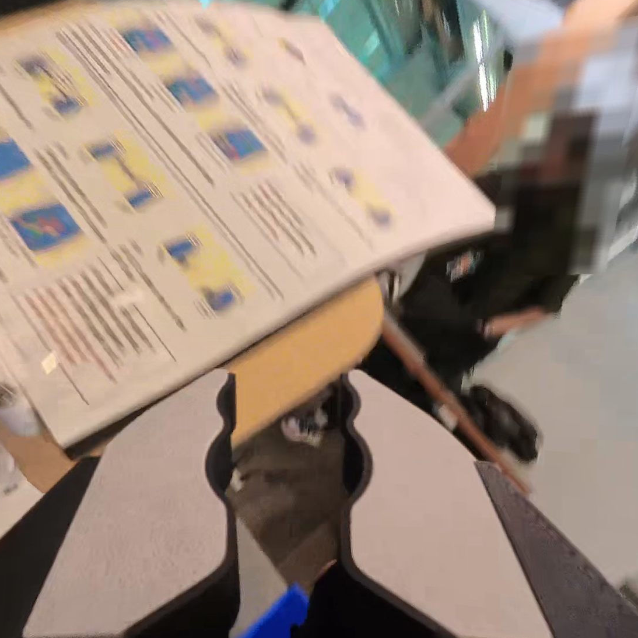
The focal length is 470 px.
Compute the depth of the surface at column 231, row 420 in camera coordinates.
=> 12.1 cm
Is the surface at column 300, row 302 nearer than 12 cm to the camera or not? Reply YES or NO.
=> NO
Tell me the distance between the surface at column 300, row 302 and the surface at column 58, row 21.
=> 27.9 cm
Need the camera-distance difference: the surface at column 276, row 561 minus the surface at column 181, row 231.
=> 126.1 cm
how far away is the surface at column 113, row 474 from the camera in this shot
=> 8.3 cm
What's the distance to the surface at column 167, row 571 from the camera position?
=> 6.3 cm
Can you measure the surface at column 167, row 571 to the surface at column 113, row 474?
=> 2.7 cm
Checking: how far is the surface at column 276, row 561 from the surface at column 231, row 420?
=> 168.9 cm
